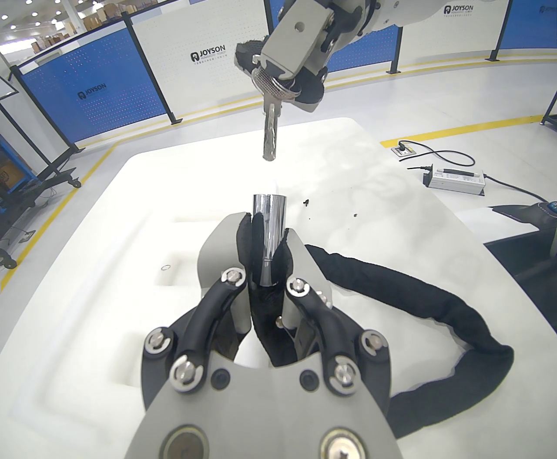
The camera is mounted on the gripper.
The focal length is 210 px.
How far from the spot at <165, 91> is the spot at <421, 97>, in m? Format: JSON

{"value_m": 2.91}

camera to the spot at <466, 85> distance pls
Report lengths in m. Format: JSON

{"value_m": 2.03}

Could you tell me how far apart the spot at <195, 155> and the spot at <466, 85> really are, in m? Format: JSON

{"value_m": 3.13}

In terms of distance to the camera, which is greater: the spot at <232, 288> or the spot at <165, 91>? Format: JSON

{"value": "spot at <165, 91>"}

